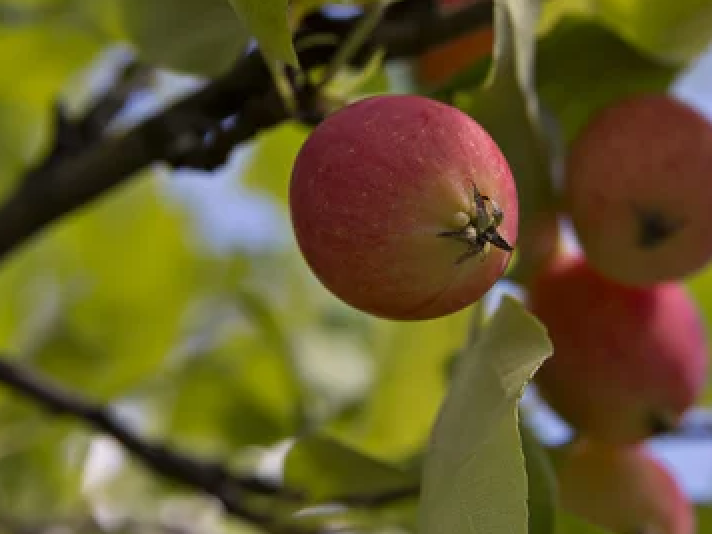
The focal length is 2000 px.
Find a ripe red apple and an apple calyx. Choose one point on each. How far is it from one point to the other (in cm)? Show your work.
Ripe red apple: at (405, 207), depth ≈ 31.9 cm
Apple calyx: at (479, 227), depth ≈ 32.1 cm
Gap across the image ≈ 1.2 cm
Depth gap = 32.1 − 31.9 = 0.2 cm
Straight-line distance = √(gap across the image² + depth gap²) = √(1.2² + 0.2²) = 1.2 cm
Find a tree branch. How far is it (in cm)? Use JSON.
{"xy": [121, 433], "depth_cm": 46.8}
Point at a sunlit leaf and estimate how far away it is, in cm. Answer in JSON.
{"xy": [517, 95], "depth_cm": 37.3}
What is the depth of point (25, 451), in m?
0.63
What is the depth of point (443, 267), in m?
0.32
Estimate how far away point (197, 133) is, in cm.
38.8
